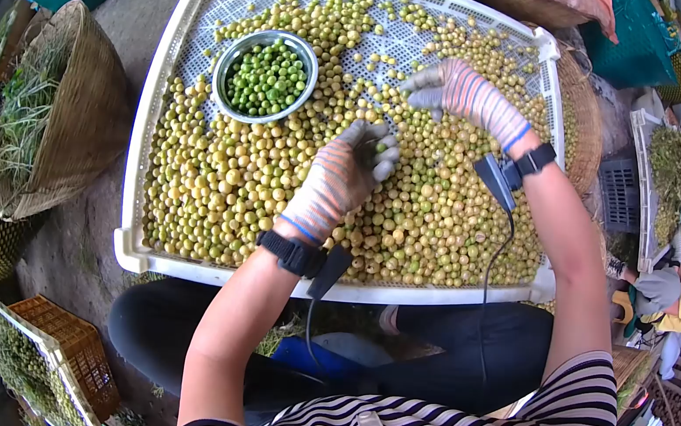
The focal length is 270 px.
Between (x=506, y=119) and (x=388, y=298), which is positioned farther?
(x=388, y=298)

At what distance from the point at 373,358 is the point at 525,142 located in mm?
506

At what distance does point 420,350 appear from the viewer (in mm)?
771

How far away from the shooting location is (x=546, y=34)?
0.371 meters

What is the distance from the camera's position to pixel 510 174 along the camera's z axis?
0.255m

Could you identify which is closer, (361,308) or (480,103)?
(480,103)

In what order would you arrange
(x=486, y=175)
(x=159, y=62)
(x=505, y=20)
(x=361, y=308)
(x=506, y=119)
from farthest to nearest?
(x=361, y=308) → (x=505, y=20) → (x=159, y=62) → (x=486, y=175) → (x=506, y=119)

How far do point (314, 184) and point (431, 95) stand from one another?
17.9cm

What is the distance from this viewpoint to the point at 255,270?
26.1 cm

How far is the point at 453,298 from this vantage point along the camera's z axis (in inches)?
15.40

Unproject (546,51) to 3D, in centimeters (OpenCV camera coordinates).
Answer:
(47.3, -37.7, 40.1)

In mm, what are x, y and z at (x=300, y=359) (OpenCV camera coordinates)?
(-86, 301, 494)

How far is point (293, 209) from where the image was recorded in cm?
28.4

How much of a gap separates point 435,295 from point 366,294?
112mm

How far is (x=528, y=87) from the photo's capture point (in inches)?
17.20

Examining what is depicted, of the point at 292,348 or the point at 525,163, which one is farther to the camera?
the point at 292,348

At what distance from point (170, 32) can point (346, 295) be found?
549mm

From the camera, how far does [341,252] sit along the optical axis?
320mm

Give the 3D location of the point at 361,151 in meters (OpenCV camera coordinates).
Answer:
(0.028, -0.081, 0.349)

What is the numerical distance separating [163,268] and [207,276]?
3.17 inches

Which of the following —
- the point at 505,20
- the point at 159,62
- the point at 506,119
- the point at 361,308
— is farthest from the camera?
the point at 361,308

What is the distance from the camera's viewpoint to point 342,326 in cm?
67.7

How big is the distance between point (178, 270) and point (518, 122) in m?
0.494
